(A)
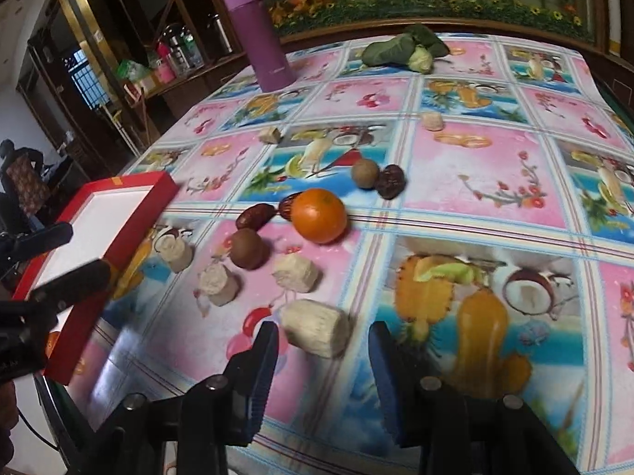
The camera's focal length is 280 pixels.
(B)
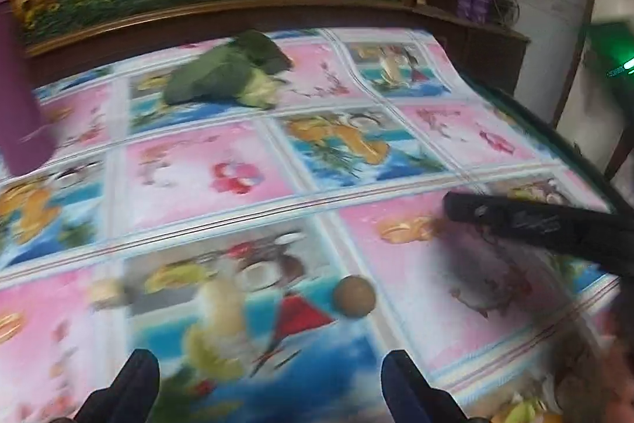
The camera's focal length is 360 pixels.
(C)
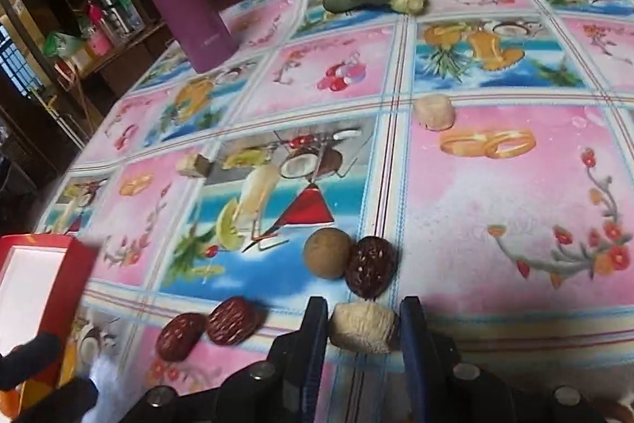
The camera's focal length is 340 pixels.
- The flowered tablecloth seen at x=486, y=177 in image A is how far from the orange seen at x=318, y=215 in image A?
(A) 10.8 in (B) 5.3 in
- B
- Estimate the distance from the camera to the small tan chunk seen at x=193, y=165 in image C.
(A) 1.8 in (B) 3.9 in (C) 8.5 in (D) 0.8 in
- C
